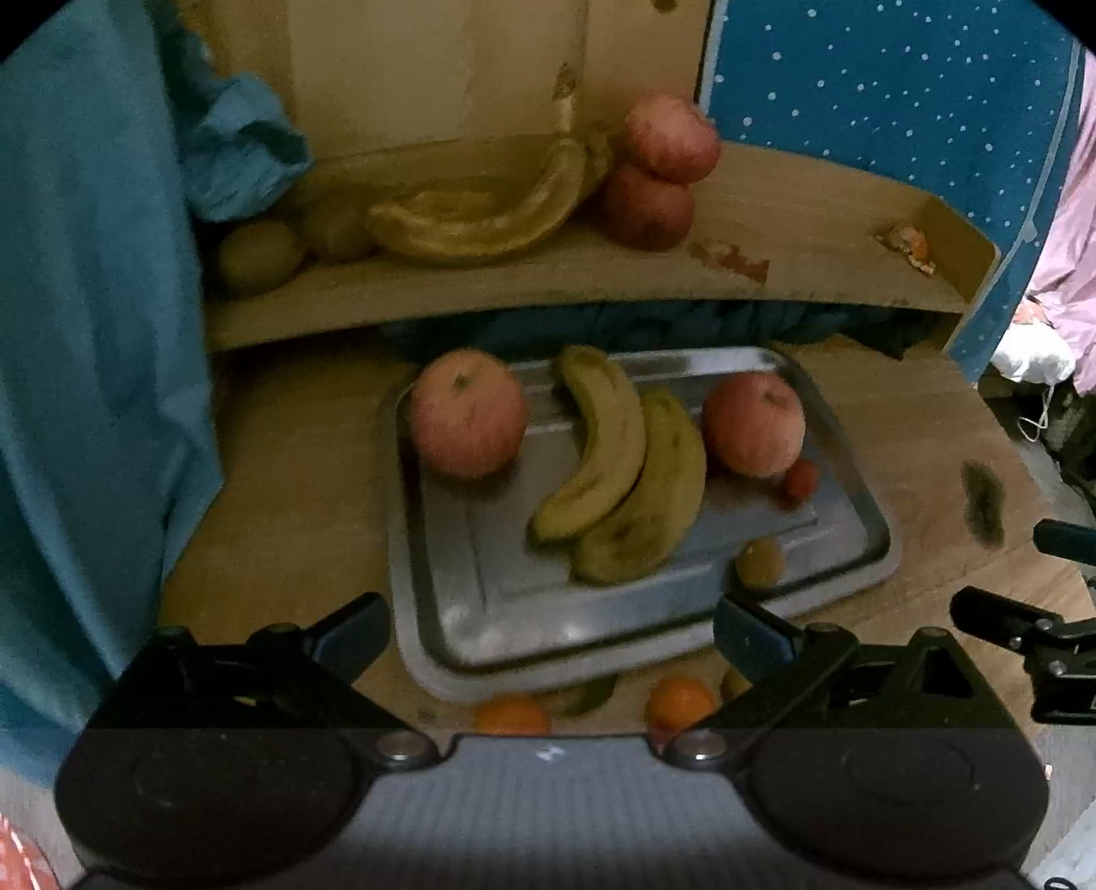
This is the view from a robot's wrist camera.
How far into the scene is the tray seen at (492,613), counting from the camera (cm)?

25.1

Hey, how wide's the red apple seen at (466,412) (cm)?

6.2

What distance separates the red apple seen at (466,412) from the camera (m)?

0.252

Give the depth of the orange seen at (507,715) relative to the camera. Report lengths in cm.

19.7

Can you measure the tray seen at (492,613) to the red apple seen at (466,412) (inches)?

4.0

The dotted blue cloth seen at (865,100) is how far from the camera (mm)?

296

